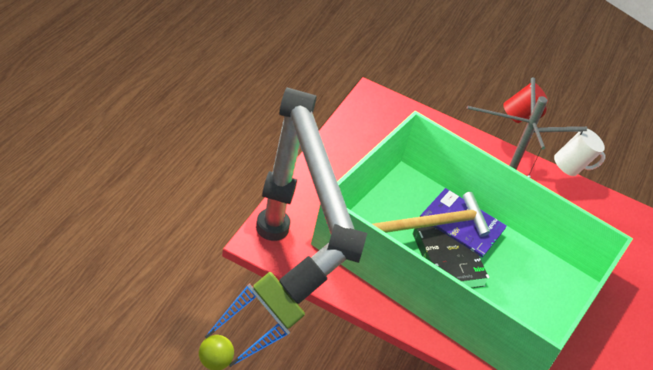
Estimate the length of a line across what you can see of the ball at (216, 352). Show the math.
Actual span ≈ 6.4 cm
Opposite edges: (199, 352), (233, 352)
Span in pixels = 233 - 199 = 34 px
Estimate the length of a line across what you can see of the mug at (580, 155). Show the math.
Actual span ≈ 11.8 cm
Opposite edges: (564, 172), (599, 138)
Span in pixels = √((599 - 564)² + (172 - 138)²) = 49 px
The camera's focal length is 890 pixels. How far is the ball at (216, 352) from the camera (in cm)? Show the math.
Distance = focal length × actual span / span in pixels = 890 × 6.4 / 34 = 167.5 cm
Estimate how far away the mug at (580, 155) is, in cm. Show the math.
Distance = focal length × actual span / span in pixels = 890 × 11.8 / 49 = 214.3 cm
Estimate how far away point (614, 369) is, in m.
1.995
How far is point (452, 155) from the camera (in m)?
2.227
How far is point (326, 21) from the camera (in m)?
3.838
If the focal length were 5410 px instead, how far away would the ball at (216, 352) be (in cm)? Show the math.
Distance = focal length × actual span / span in pixels = 5410 × 6.4 / 34 = 1018.4 cm
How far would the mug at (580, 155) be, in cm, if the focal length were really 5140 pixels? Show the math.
Distance = focal length × actual span / span in pixels = 5140 × 11.8 / 49 = 1237.8 cm
